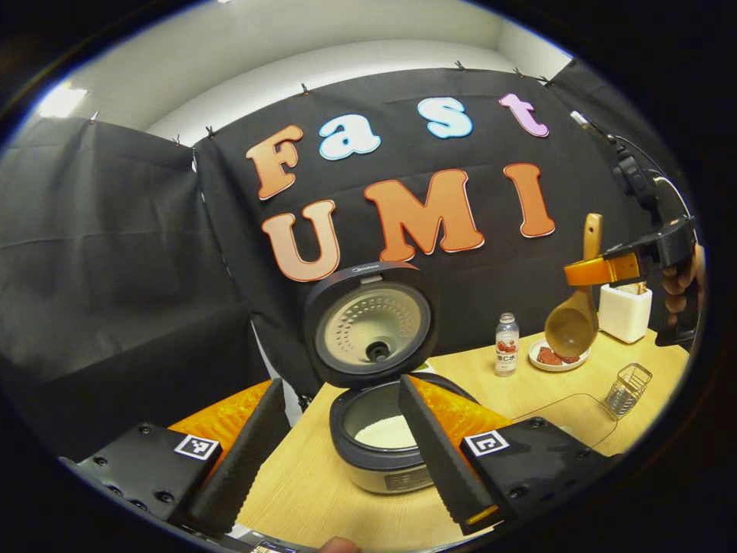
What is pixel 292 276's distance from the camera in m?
0.941

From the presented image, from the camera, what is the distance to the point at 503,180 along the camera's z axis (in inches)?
27.69

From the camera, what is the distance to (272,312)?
3.379ft

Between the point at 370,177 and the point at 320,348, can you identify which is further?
the point at 370,177

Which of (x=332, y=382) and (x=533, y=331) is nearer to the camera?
(x=332, y=382)

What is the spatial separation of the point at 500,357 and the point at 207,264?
1.122m

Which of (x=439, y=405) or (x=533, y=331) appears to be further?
(x=533, y=331)

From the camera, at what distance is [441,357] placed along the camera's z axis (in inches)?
31.55

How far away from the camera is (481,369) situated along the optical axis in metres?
0.645

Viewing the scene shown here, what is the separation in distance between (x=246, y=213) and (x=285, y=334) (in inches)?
25.53

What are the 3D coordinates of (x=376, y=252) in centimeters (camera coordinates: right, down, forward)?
(2.8, -9.3, 82.7)

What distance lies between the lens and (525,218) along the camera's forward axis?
71.1cm

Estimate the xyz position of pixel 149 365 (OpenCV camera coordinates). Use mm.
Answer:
(-629, 304, 457)

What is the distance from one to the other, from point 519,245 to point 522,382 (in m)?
0.495

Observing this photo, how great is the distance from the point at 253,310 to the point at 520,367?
108.6 centimetres

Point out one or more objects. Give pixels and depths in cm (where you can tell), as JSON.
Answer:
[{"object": "wooden spoon", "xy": [576, 311]}, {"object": "chopstick holder", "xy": [625, 311]}, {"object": "rice cooker", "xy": [380, 442], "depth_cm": 37.0}]

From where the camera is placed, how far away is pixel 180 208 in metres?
0.772

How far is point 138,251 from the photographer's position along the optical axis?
53.6 centimetres
